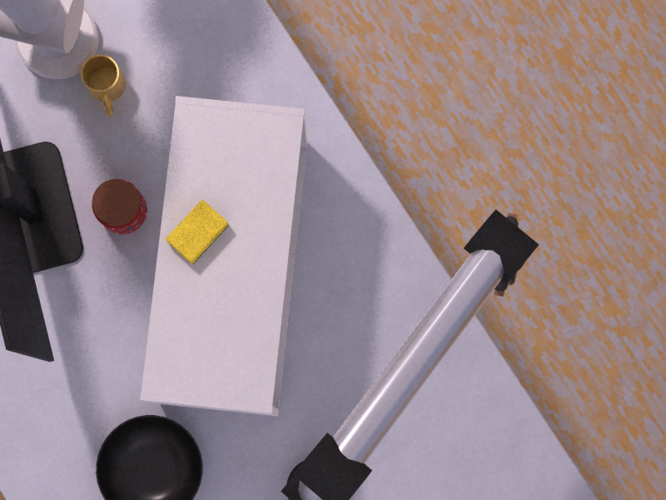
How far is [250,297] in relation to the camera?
7.845ft

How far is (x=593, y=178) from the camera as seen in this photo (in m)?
3.46

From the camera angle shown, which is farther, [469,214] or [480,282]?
[469,214]

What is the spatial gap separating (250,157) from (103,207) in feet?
1.03

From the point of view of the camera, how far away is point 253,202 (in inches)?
94.86

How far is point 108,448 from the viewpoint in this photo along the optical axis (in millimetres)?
2603

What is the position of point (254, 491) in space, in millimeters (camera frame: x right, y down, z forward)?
(-135, 412, 2623)

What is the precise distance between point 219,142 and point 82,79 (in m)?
0.35

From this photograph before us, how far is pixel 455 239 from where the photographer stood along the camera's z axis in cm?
344.3

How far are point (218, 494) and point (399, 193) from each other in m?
1.05

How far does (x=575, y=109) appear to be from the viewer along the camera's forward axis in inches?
136.97

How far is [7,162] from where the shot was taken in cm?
268.5

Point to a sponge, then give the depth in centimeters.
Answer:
(197, 232), 237.6 centimeters

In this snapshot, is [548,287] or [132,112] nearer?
[132,112]

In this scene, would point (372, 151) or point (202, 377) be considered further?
point (372, 151)

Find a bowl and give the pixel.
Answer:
(149, 461)

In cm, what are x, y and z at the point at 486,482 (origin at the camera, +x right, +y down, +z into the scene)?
(26.3, 39.8, 262.4)

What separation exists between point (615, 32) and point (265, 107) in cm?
133.9

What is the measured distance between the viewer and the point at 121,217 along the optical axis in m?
2.58
